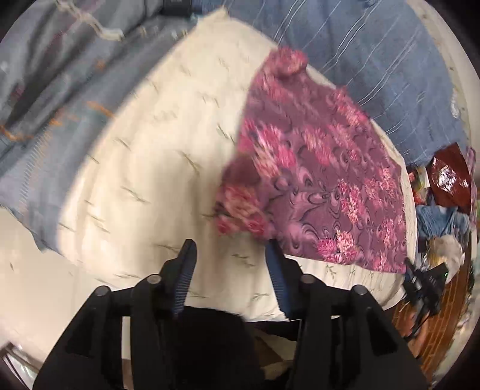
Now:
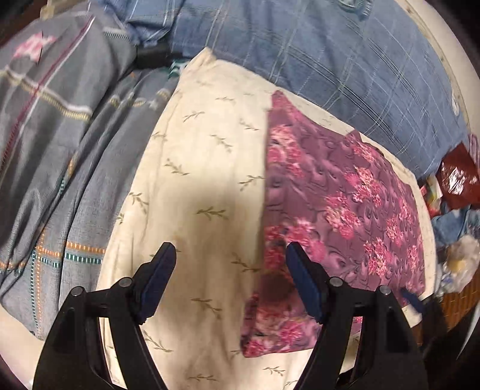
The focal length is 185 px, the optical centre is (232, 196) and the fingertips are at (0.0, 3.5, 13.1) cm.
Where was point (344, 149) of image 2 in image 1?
[328, 103]
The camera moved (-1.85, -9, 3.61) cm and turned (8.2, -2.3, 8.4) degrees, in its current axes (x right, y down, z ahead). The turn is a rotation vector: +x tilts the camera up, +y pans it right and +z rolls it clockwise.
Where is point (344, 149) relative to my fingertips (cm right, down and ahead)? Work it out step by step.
Match in image 1: (328, 103)
Lens distortion: too large to triangulate
Estimated depth: about 23.5 cm
Right of the camera: about 16.8 cm
Down from the camera: about -7.1 cm
From the fingertips = (right, down, depth) - fingertips = (16.8, -7.1, 23.5) - (0.0, 3.5, 13.1) = (16.8, -10.6, 10.4) cm
If I closed now, would that point be between the fingertips? no
